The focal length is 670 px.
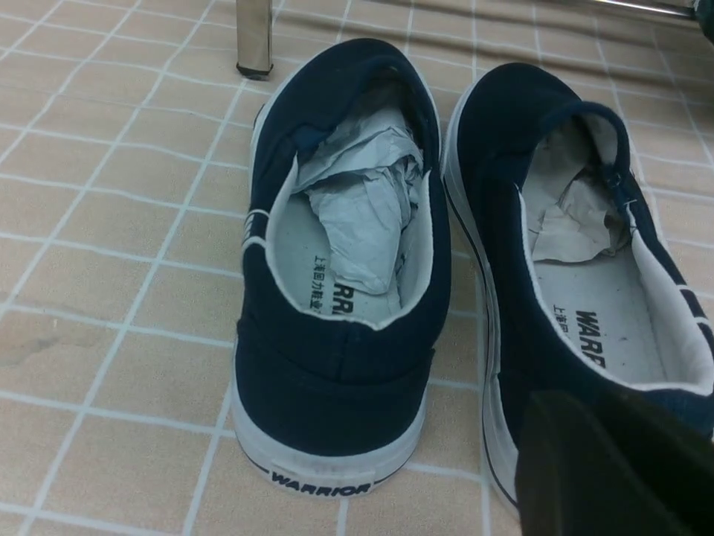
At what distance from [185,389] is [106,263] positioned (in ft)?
0.264

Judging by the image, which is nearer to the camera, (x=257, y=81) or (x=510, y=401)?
(x=510, y=401)

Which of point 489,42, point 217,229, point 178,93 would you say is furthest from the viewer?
point 489,42

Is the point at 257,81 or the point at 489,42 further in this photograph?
the point at 489,42

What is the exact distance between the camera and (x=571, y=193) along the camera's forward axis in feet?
1.010

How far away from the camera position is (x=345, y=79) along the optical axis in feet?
0.927

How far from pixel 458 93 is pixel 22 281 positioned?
0.295m

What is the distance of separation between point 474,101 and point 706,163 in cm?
17.5

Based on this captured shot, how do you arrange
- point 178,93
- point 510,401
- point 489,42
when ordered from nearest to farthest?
point 510,401, point 178,93, point 489,42

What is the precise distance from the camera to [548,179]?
314mm

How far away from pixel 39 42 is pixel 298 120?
0.811ft

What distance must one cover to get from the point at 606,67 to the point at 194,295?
0.369 meters

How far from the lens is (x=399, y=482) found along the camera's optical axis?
244 mm

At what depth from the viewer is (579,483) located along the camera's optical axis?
0.297 ft

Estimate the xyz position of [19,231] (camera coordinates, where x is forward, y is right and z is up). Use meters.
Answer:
(0.309, -0.158, 0.017)

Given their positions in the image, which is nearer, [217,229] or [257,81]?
[217,229]

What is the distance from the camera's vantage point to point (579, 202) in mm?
307

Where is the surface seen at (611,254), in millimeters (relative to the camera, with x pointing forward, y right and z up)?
(294, 109, 6)

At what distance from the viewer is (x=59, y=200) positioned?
1.075 feet

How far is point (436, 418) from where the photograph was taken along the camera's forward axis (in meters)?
0.266

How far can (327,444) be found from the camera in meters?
0.212

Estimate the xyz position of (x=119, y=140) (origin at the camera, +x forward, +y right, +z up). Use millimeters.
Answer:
(368, -132, 71)

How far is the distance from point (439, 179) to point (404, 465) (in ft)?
0.364
